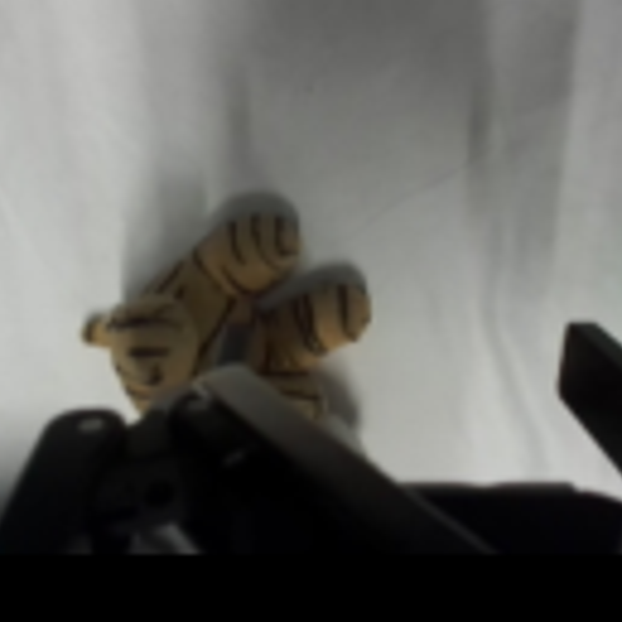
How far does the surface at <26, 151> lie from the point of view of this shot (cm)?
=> about 23.5 centimetres
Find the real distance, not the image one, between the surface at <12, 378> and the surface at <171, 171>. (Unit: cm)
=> about 12.9 centimetres
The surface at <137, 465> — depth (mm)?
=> about 104 millimetres
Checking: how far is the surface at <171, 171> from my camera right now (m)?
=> about 0.239 metres
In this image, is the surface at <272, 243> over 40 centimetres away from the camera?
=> no
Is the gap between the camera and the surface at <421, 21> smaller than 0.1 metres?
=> no
